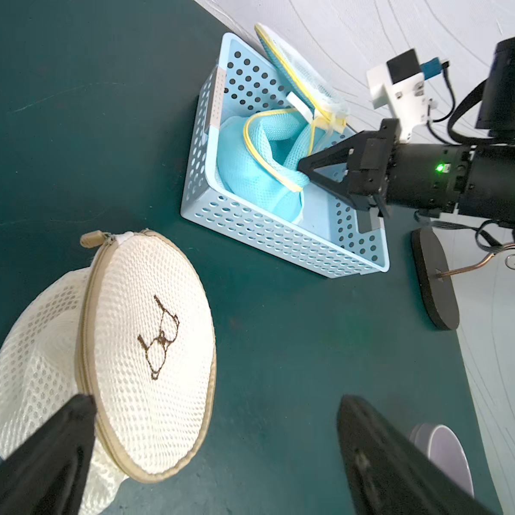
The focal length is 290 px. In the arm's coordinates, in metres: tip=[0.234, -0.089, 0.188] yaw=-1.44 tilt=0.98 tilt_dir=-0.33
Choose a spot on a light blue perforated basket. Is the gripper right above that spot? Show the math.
Light blue perforated basket: at (323, 243)
Going straight down, the gripper lands at: (129, 394)
Error right in the image ≈ 0.210 m
Error up in the image ≈ 0.136 m
Image right, in the arm's axes = (cos(yaw), sin(yaw)) = (cos(-1.44), sin(-1.44)) = (0.130, -0.991)
Image up, in the arm's axes = (-sin(yaw), cos(yaw)) = (0.991, 0.130)
Move = error right × image right + error up × image up = 0.210 × (0.130, -0.991) + 0.136 × (0.991, 0.130) = (0.162, -0.190) m
Goal = tip + move = (0.234, -0.089) + (0.162, -0.190) = (0.396, -0.279) m
Distance to move = √(0.162² + (-0.190)²) = 0.250 m
Lined up (within 0.02 m)? 0.250 ≥ 0.02, so no
